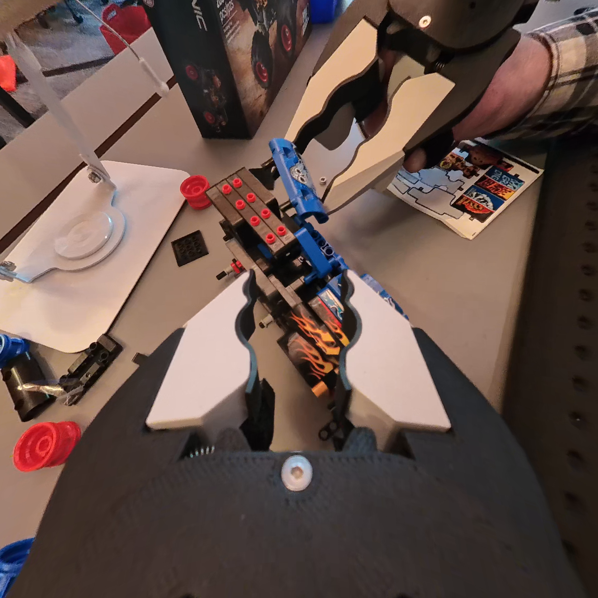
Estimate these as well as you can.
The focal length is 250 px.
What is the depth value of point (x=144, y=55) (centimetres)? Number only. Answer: 44
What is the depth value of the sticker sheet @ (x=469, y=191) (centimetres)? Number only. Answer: 24
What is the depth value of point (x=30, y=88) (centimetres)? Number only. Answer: 199
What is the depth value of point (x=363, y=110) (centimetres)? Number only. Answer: 19
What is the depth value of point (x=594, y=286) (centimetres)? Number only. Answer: 18
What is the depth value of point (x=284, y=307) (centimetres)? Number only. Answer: 16
